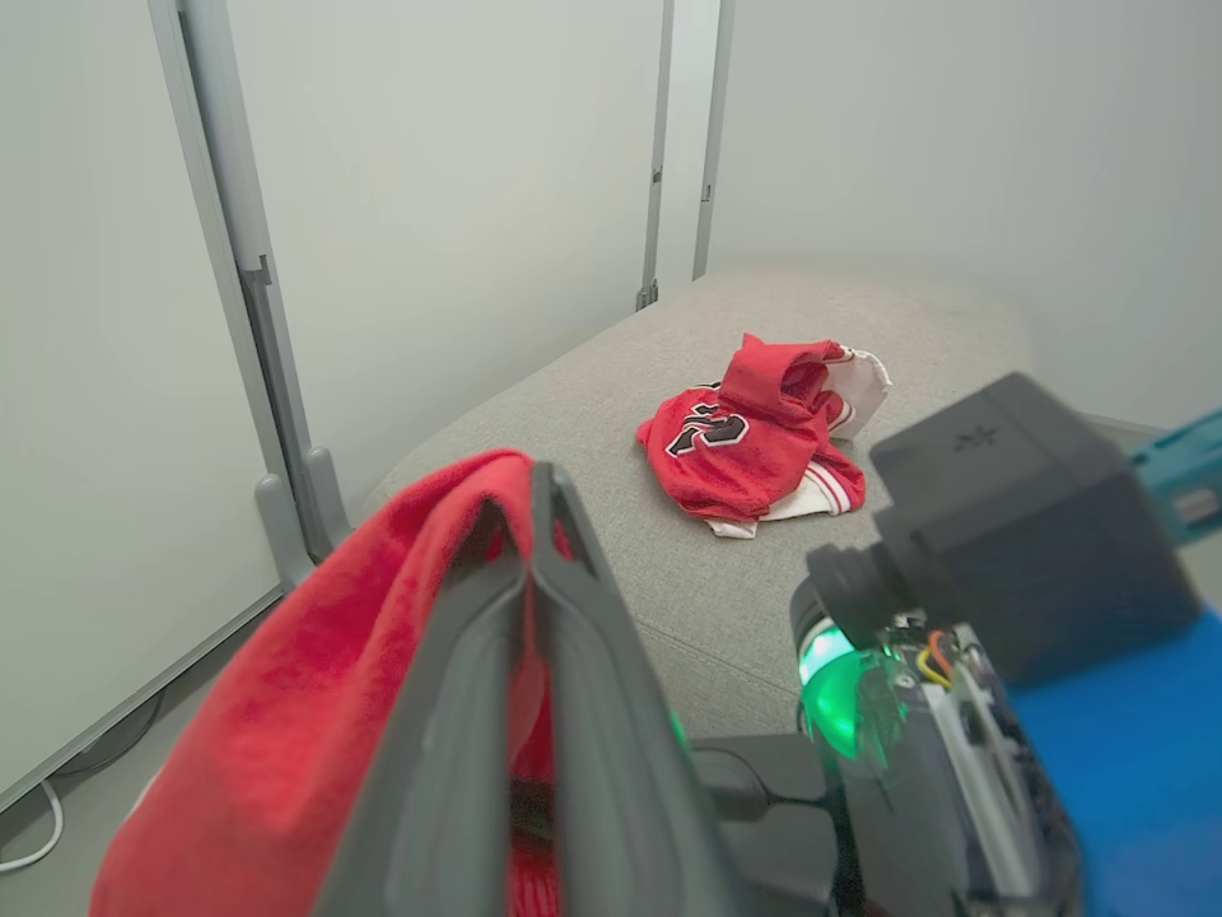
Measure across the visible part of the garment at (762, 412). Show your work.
True size ≈ 14.5 cm
Edges: (755, 533), (767, 344)
Size in pixels = √((767 - 755)² + (533 - 344)²) = 189 px
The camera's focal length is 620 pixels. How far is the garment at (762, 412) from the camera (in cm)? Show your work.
Depth = focal length · true size / size in pixels = 620 · 14.5 / 189 = 47.6 cm
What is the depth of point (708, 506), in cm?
47.2
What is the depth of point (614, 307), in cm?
151.5
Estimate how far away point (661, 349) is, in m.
0.783
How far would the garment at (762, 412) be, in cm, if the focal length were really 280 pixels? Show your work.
Depth = focal length · true size / size in pixels = 280 · 14.5 / 189 = 21.5 cm
